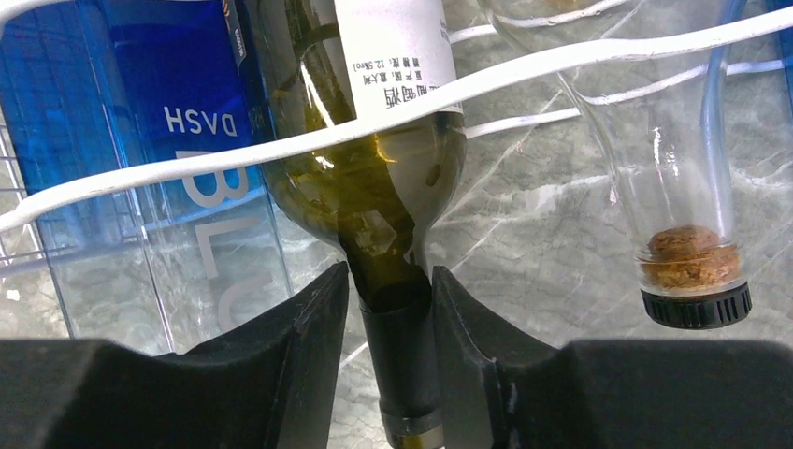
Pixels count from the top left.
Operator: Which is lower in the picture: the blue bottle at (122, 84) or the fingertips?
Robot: the fingertips
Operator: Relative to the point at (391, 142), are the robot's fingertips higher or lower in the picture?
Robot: lower
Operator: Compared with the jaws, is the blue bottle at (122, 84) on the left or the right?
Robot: left
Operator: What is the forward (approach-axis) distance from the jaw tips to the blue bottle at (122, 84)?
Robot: 29 mm
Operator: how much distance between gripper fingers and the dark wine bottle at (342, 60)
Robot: 74 mm
